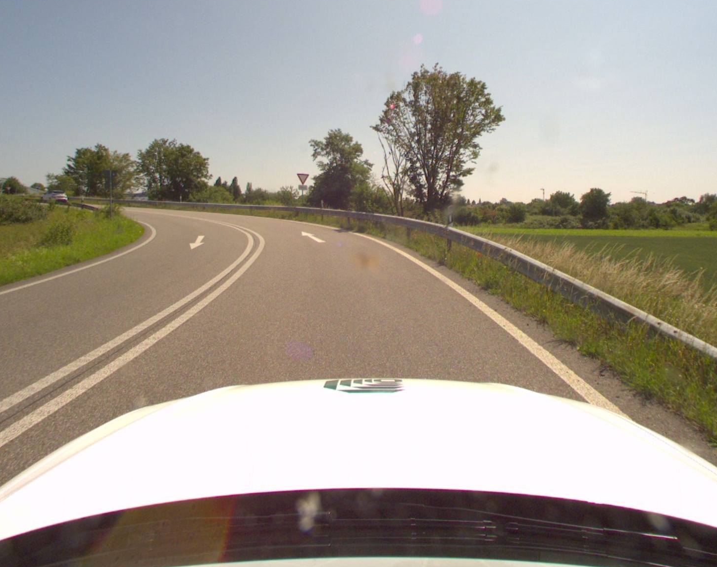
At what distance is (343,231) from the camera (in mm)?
20232

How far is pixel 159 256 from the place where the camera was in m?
13.1

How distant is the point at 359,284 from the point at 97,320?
3982 millimetres

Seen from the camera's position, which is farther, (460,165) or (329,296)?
(460,165)

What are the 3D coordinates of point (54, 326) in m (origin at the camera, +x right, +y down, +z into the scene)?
(-3.79, 0.51, 6.17)

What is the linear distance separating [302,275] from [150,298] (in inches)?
112

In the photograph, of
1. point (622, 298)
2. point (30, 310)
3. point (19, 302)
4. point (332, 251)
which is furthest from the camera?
point (332, 251)

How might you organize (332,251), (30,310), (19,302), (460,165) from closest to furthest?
(30,310) → (19,302) → (332,251) → (460,165)

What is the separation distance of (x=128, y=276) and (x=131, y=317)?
3.86 m

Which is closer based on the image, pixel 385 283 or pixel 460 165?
pixel 385 283

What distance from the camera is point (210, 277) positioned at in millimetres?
9437

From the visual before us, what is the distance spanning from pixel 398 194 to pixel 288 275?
2092 cm

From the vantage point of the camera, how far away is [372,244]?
15063 mm

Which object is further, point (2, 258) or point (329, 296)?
point (2, 258)

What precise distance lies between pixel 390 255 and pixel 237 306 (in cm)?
599

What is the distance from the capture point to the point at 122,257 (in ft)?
43.2

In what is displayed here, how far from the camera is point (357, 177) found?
32.0 metres

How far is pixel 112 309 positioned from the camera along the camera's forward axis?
705 centimetres

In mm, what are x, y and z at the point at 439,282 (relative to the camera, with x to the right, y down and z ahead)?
(1404, -35, 8419)

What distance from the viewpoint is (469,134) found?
23161mm

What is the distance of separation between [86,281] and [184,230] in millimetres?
13398

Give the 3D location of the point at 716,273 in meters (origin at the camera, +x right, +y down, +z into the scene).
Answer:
(18.65, -0.56, 25.35)

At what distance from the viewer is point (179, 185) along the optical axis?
54.6 meters
